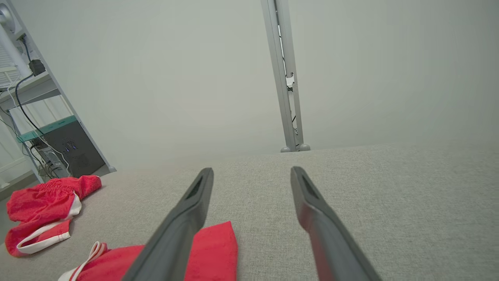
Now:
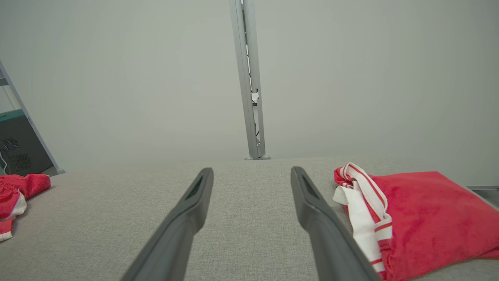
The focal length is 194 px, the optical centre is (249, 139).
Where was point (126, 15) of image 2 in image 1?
[153, 13]
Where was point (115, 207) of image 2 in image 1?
[158, 206]
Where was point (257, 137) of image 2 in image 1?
[293, 125]
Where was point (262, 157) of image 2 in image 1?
[300, 146]
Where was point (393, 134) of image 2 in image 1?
[460, 112]
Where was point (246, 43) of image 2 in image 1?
[278, 24]
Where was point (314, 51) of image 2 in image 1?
[358, 21]
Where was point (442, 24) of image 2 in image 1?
out of view
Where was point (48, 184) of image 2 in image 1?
[99, 184]
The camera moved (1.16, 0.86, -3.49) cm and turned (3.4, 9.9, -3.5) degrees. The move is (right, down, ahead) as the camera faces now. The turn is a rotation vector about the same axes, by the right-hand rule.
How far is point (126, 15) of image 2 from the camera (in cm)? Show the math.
Match in image 1: (153, 13)
Lens distortion: small
Without the rotation = (153, 13) rotated by (-3.4, -9.9, 3.5) degrees = (120, 10)
Parallax in x = 120 − 126 = -6 px, too small to triangulate
Estimated depth ≈ 63.2 cm
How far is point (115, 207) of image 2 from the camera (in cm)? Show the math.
Match in image 1: (158, 206)
Lens distortion: small
Without the rotation = (158, 206) rotated by (-3.4, -9.9, 3.5) degrees = (105, 220)
Parallax in y = 220 − 207 = 13 px
Pixels from centre = 220 − 139 = 81 px
Depth = (focal length × move down − pixels from centre × move ahead) / parallax = (194 × 0.86 − 81 × (-3.49)) / 13 = (166.84 − (-282.69)) / 13 = 449.53 / 13 = 34.6 cm
